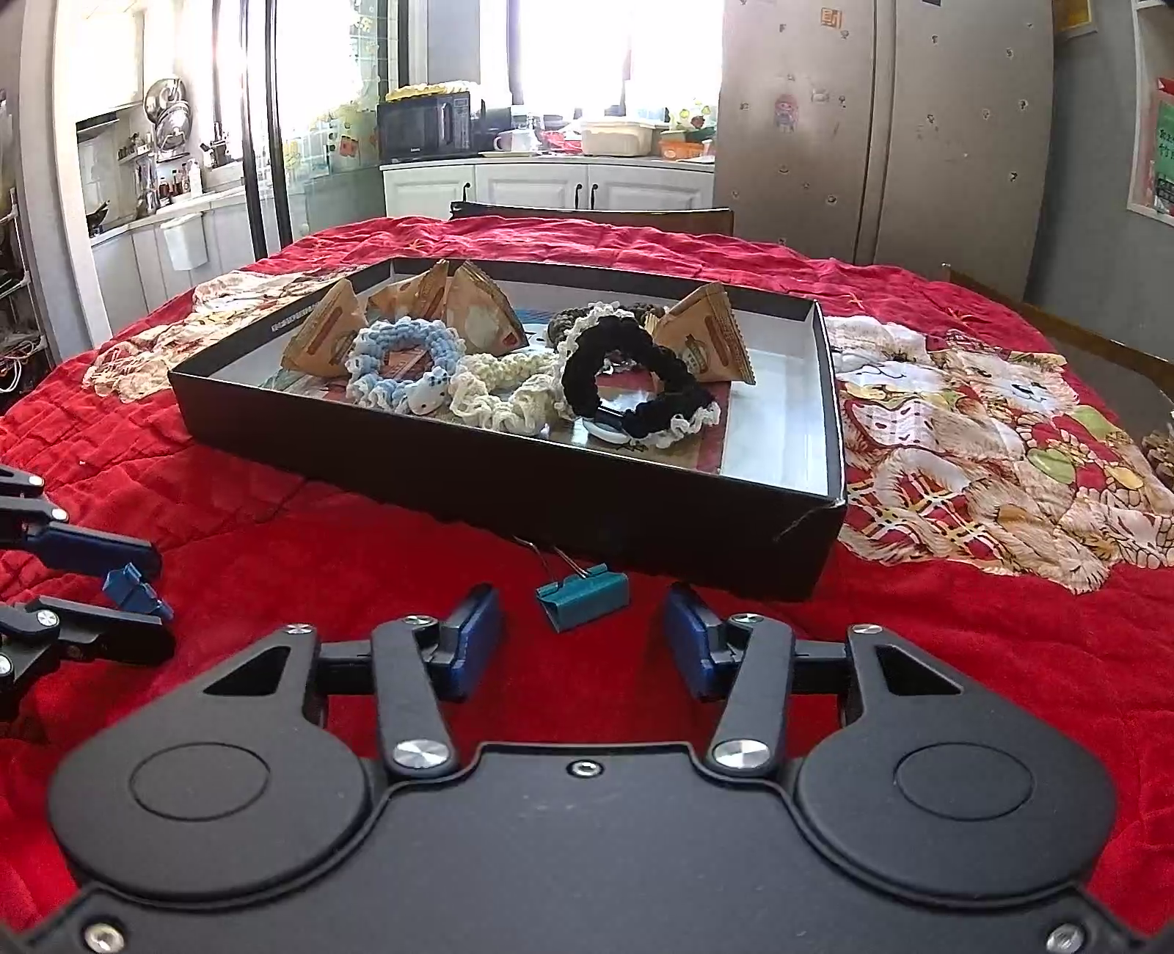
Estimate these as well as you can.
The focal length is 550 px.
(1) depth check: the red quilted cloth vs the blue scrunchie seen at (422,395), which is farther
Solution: blue scrunchie
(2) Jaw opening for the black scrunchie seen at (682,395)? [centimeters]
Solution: 5.1
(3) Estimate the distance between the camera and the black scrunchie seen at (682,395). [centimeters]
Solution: 22.4
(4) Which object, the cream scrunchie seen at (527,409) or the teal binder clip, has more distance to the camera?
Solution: cream scrunchie
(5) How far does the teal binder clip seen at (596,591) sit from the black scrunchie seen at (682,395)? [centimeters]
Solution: 9.8
